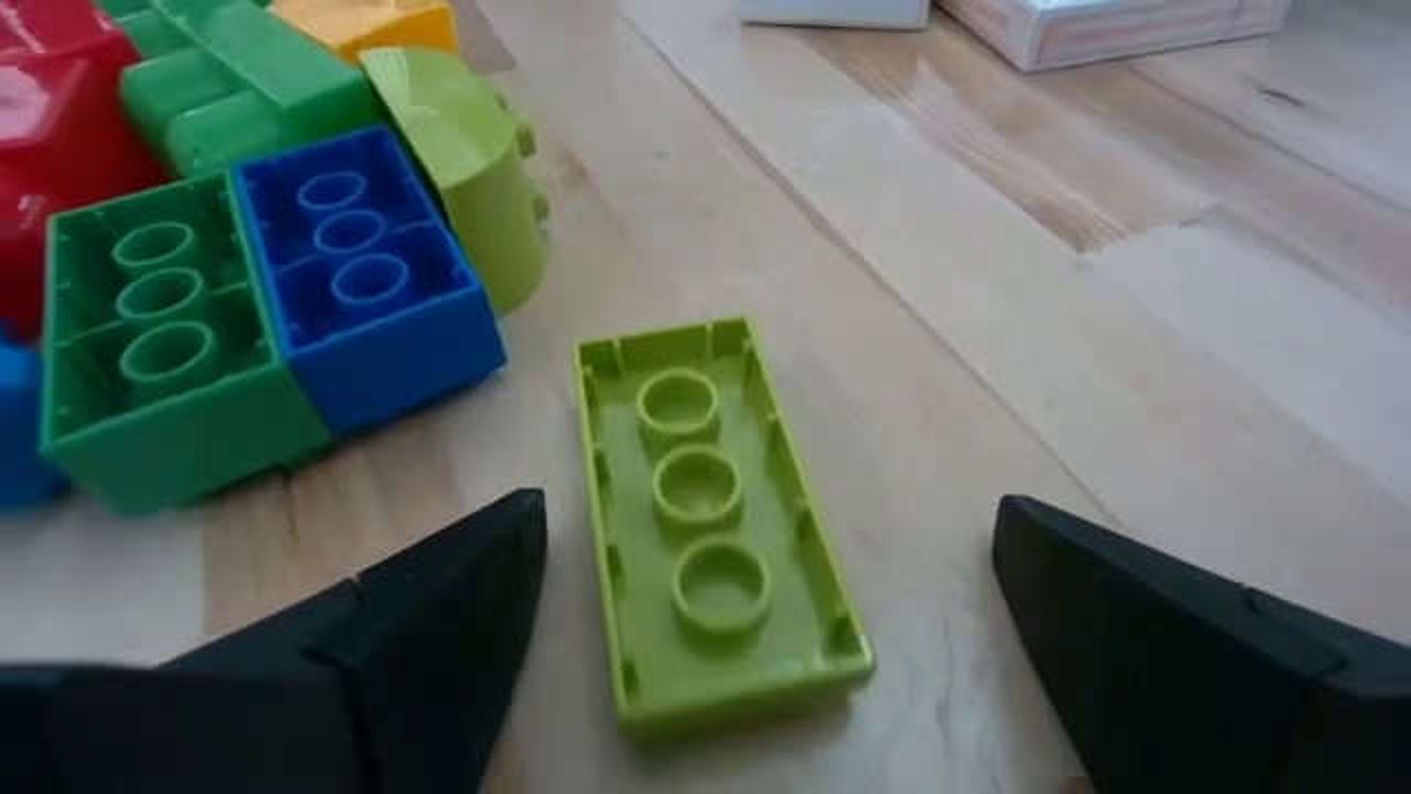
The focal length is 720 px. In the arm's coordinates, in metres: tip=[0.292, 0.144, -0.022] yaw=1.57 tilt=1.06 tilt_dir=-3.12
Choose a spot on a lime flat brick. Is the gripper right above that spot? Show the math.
Lime flat brick: at (715, 523)
Going straight down, the gripper lands at: (774, 521)
Error right in the picture: about -0.009 m
Error up in the picture: about -0.003 m
Picture right, in the arm's axes = (cos(yaw), sin(yaw)) = (cos(1.57), sin(1.57)) = (0.001, 1.000)
Picture up, in the arm's axes = (-sin(yaw), cos(yaw)) = (-1.000, 0.001)
Move = error right * picture right + error up * picture up = -0.009 * (0.001, 1.000) + (-0.003) * (-1.000, 0.001) = (0.003, -0.009) m
Goal = tip + move = (0.292, 0.144) + (0.003, -0.009) = (0.295, 0.135) m
Distance to move = sqrt(0.003^2 + (-0.009)^2) = 0.009 m
Lined up (within 0.02 m)? 0.009 < 0.02, so yes
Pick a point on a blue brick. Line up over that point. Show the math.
Blue brick: at (362, 270)
Going straight down, the gripper lands at: (774, 521)
Error right in the picture: about -0.065 m
Error up in the picture: about 0.034 m
Picture right, in the arm's axes = (cos(yaw), sin(yaw)) = (cos(1.57), sin(1.57)) = (0.001, 1.000)
Picture up, in the arm's axes = (-sin(yaw), cos(yaw)) = (-1.000, 0.001)
Move = error right * picture right + error up * picture up = -0.065 * (0.001, 1.000) + 0.034 * (-1.000, 0.001) = (-0.034, -0.065) m
Goal = tip + move = (0.292, 0.144) + (-0.034, -0.065) = (0.258, 0.079) m
Distance to move = sqrt((-0.034)^2 + (-0.065)^2) = 0.073 m
Lined up before the move (within 0.02 m)? 0.073 >= 0.02, so no
